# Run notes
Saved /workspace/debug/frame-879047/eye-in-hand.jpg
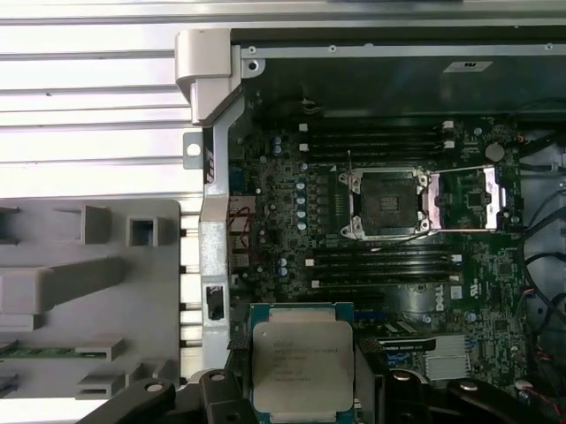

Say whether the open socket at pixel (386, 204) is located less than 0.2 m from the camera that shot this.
No.
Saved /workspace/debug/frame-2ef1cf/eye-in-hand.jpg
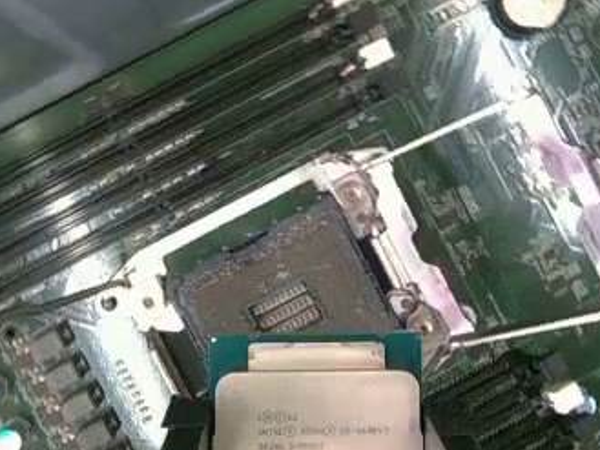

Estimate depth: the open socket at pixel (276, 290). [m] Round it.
The camera is separated from the open socket at pixel (276, 290) by 0.23 m.
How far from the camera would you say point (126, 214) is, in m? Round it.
By my estimate, point (126, 214) is 0.22 m from the camera.
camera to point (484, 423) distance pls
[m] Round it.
The z-distance from the camera to point (484, 423) is 0.23 m.
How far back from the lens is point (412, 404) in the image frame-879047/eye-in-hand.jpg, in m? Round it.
Point (412, 404) in the image frame-879047/eye-in-hand.jpg is at a depth of 0.09 m.
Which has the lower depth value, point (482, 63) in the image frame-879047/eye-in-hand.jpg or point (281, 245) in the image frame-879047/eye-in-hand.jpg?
Comparing point (482, 63) in the image frame-879047/eye-in-hand.jpg with point (281, 245) in the image frame-879047/eye-in-hand.jpg, the nearer to the camera is point (482, 63) in the image frame-879047/eye-in-hand.jpg.
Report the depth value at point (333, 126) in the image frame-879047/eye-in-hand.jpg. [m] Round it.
By my estimate, point (333, 126) in the image frame-879047/eye-in-hand.jpg is 0.37 m from the camera.
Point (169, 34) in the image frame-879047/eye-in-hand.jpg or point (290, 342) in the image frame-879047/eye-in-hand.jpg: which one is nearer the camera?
Comparing how far point (169, 34) in the image frame-879047/eye-in-hand.jpg and point (290, 342) in the image frame-879047/eye-in-hand.jpg are from the camera, the nearer is point (290, 342) in the image frame-879047/eye-in-hand.jpg.
